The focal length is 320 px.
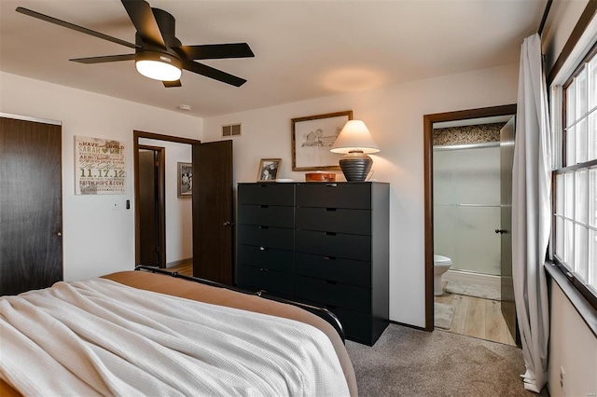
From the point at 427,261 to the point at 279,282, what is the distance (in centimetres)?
145

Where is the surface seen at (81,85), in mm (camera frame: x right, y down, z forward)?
(-2107, -1101, 3119)

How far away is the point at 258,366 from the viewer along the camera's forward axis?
1133mm

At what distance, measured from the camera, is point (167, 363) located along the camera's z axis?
110cm

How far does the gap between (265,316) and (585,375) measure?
4.51ft

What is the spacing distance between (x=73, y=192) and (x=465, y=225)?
4.83m

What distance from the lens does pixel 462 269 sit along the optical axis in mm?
4543

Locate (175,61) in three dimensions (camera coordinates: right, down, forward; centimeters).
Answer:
(-71, -80, 186)

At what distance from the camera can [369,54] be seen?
2.43m

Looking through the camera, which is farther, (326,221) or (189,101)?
(189,101)

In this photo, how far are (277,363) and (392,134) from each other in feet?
8.32

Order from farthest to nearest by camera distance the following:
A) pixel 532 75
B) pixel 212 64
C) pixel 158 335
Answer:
pixel 212 64 → pixel 532 75 → pixel 158 335

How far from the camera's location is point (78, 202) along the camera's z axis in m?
3.25

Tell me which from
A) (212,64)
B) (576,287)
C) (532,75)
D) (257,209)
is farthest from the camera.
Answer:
(257,209)

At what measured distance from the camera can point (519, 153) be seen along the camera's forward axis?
2.11 metres

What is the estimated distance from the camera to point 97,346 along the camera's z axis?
121 cm

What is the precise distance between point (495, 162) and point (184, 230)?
4.92 meters

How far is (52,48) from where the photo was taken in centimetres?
231

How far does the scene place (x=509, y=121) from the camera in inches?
109

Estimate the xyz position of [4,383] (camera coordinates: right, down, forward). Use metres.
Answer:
(-0.97, 0.61, 1.06)

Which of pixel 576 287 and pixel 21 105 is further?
pixel 21 105

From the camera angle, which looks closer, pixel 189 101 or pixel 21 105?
pixel 21 105

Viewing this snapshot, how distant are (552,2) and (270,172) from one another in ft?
9.37
